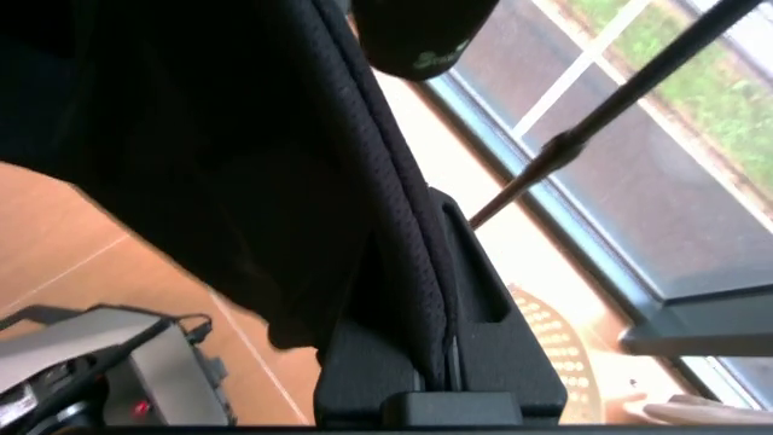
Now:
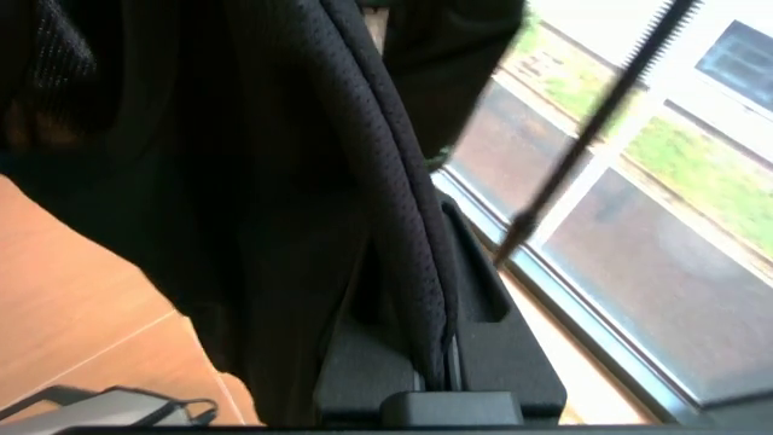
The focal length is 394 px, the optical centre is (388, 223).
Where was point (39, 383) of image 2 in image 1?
[14, 299]
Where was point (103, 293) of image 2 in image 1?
[66, 203]
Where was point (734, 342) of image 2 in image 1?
[711, 248]
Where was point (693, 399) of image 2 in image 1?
[659, 296]
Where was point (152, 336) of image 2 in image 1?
[131, 248]
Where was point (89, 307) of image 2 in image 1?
[54, 219]
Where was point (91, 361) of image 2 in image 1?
[67, 276]
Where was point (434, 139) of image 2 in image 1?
[450, 31]
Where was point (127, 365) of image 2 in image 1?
[108, 278]
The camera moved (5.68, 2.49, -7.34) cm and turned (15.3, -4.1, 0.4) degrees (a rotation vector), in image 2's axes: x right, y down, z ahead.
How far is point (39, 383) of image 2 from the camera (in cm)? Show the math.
Same point in image 1: (14, 299)
Lens distortion: too large to triangulate
Estimated depth ≈ 94.6 cm
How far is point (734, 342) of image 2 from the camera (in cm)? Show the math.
Same point in image 1: (711, 248)
Lens distortion: small
Corrected for the turn = (711, 248) rotated by (-15.3, 4.1, -0.4) degrees = (782, 361)
Shift in x = 782 − 734 = 48 px
Pixels from centre = 782 − 388 = 394 px
Depth = (focal length × move right − pixels from centre × move ahead) ÷ shift = (394 × 5.68 − 394 × (-7.34)) ÷ 48 = (2237.92 − (-2891.96)) ÷ 48 = 5129.88 ÷ 48 = 106.9 cm
